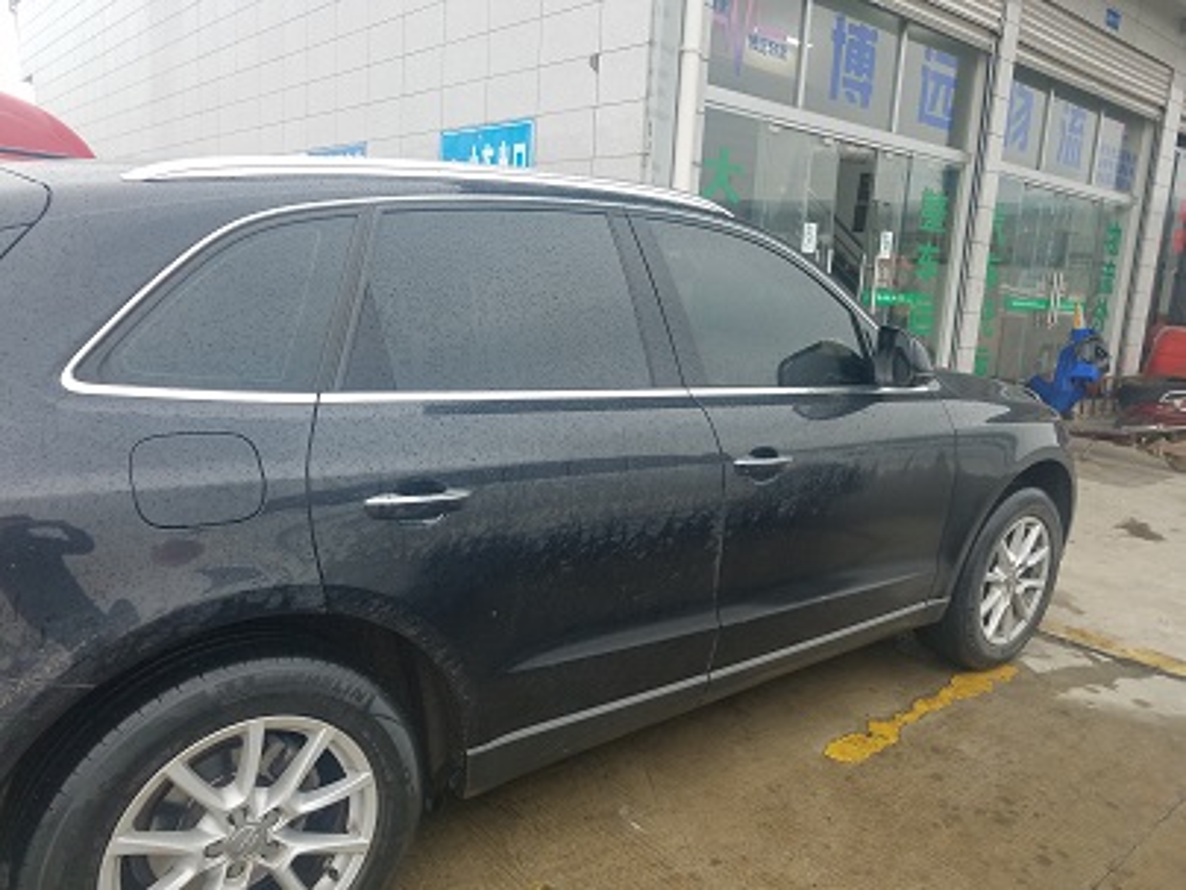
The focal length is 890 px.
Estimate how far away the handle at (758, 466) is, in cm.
226.5
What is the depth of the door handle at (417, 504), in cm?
166.7
